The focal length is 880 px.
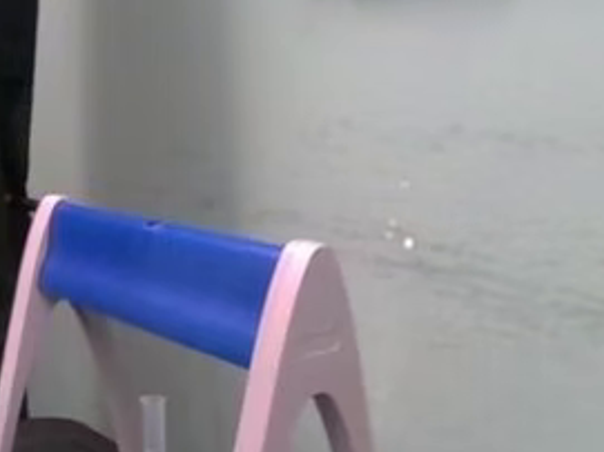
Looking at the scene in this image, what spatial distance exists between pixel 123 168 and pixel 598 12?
741 mm

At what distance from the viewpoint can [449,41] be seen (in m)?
0.854

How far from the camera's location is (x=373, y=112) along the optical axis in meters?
0.928

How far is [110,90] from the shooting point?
1310 millimetres

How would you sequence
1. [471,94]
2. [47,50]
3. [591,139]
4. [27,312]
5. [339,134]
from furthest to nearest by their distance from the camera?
[47,50] → [339,134] → [471,94] → [591,139] → [27,312]

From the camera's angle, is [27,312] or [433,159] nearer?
[27,312]

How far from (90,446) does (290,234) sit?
0.344m

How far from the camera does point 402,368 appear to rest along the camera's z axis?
92.8cm

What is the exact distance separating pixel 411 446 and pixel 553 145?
0.341 m

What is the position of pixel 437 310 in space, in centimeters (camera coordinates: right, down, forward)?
(12.9, 8.5, 88.7)

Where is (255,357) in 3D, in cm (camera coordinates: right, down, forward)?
(-2.5, 6.9, 45.7)

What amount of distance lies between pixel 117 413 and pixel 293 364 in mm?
314

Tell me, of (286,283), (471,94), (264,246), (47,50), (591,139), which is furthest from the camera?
(47,50)

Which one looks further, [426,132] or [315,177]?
[315,177]

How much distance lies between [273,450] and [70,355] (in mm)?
1073

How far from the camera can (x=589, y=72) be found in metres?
0.757

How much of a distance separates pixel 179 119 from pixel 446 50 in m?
0.438

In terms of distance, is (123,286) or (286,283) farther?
(123,286)

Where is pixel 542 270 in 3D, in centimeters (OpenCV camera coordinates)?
(20.3, 4.1, 80.1)

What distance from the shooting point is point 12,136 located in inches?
49.76

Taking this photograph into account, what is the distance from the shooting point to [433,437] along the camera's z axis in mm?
905

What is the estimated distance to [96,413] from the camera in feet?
4.627

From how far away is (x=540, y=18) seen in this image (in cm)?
78.5
